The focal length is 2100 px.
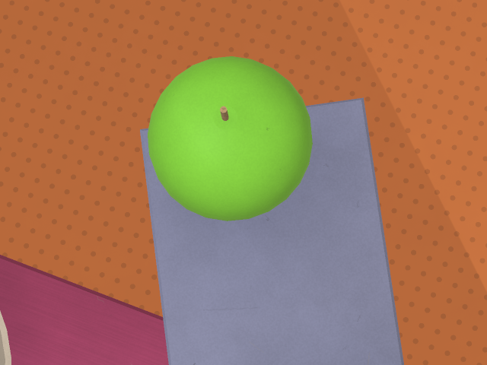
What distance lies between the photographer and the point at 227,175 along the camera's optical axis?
2.475 ft

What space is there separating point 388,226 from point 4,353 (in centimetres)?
99.2

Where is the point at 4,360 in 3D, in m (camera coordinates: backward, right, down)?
(-1.005, -0.115, 0.085)

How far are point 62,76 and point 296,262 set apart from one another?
1.25 meters

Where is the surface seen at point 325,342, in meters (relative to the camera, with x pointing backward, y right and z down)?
(-0.789, 0.031, 0.060)

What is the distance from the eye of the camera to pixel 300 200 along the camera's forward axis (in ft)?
2.63

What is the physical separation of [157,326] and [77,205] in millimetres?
943

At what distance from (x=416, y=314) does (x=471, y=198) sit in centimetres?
12.3

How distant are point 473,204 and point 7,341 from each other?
1015 millimetres

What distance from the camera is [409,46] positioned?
6.585 feet

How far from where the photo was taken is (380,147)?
6.508 ft

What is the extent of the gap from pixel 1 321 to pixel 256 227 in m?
0.24

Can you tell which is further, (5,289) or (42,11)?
(42,11)

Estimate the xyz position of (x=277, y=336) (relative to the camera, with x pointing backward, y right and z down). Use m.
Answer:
(-0.790, 0.013, 0.058)

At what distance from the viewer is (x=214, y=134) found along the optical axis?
0.75 m

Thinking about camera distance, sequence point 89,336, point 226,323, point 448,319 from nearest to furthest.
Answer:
point 226,323
point 89,336
point 448,319

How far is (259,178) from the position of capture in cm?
75.7

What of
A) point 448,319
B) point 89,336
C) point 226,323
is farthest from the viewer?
point 448,319

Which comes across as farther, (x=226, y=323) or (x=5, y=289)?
(x=5, y=289)

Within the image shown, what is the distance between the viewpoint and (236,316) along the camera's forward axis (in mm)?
793

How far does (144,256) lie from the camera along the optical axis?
1970 millimetres

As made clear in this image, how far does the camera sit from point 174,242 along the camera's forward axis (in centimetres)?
80.1
